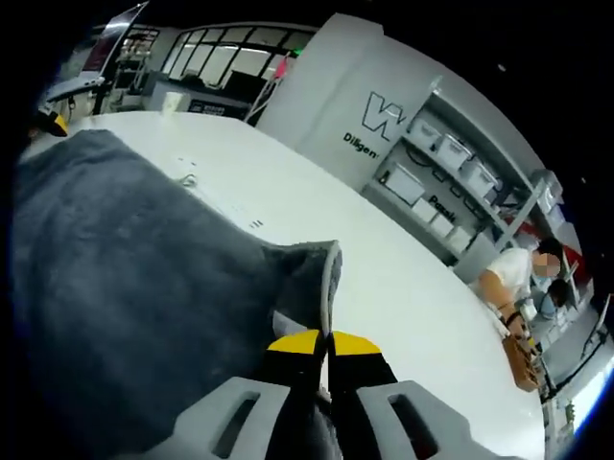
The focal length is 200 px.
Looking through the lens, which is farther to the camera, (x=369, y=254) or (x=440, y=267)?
(x=440, y=267)

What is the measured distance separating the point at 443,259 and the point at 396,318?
8.035 ft

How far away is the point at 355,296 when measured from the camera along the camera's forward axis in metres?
0.289

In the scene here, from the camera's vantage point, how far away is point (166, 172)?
0.867ft

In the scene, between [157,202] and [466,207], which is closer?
[157,202]

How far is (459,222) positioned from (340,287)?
255.4 centimetres

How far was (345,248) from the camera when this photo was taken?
1.272 feet

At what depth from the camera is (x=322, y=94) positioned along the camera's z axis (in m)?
2.046

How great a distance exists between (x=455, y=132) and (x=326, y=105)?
5.251 ft

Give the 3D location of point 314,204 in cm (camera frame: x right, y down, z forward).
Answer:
(-1.0, -8.0, 47.1)

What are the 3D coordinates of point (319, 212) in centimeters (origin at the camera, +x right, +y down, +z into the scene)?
(0.3, -5.9, 45.5)

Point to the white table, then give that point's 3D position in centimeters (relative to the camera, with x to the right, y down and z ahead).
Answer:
(384,278), at (12.8, 7.8, 37.7)

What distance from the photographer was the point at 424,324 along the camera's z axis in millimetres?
324

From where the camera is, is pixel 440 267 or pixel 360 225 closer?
pixel 360 225

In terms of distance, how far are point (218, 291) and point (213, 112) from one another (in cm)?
246.2

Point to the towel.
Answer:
[115,259]

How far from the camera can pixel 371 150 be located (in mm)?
2240

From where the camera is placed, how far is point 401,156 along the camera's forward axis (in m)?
2.133

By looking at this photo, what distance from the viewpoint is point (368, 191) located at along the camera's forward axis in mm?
2309
